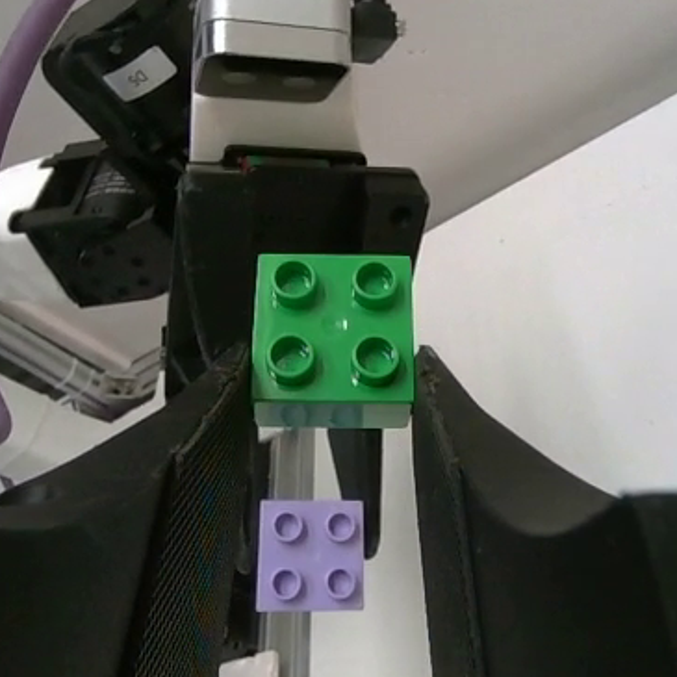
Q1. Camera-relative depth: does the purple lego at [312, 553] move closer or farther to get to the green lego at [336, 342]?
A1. Closer

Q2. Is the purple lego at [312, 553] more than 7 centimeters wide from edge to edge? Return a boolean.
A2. False

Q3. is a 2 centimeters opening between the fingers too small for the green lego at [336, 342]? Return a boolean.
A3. True

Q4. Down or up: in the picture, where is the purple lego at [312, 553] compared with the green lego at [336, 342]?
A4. Down

